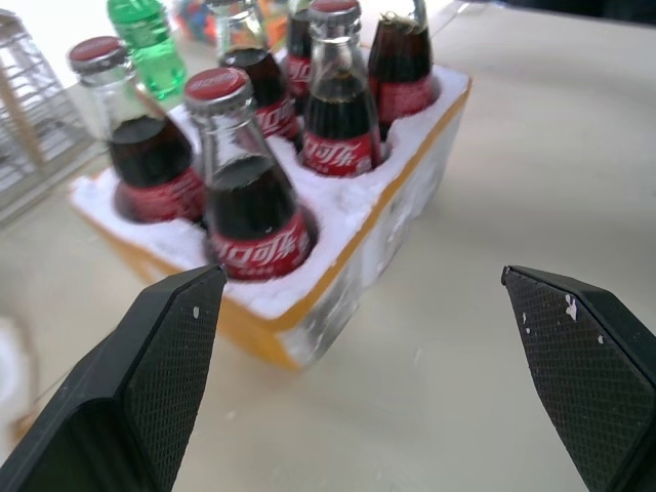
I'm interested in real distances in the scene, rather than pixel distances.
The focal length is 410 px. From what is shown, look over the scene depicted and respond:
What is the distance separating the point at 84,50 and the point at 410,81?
0.20m

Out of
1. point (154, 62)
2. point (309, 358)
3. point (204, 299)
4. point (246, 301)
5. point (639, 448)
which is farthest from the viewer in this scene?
point (154, 62)

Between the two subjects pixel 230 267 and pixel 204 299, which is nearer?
pixel 204 299

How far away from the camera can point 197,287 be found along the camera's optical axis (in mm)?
84

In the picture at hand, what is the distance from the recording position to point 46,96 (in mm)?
435

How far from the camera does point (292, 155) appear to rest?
0.872 feet

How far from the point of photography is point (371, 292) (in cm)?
30.4

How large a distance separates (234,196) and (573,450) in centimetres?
15.8

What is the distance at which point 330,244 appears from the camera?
21.5cm

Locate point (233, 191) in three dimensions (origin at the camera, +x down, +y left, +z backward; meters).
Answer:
(-0.026, 0.044, -0.189)

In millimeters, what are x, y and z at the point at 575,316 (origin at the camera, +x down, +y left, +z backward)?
(13, -45, -74)

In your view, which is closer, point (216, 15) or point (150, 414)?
point (150, 414)

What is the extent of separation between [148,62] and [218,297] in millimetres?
491

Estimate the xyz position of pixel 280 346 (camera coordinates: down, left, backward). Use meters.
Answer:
(0.055, 0.026, -0.225)

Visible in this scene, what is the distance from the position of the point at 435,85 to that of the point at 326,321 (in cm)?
19.3

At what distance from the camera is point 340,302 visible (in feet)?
0.84

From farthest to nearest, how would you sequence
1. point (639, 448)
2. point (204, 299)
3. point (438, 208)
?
point (438, 208), point (204, 299), point (639, 448)

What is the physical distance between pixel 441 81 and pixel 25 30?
0.38 meters

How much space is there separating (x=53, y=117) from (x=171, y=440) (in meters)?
0.51

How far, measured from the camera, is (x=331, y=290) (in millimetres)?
229

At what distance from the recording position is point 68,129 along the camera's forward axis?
1.497 feet

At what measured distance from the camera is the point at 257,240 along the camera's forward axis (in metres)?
0.20
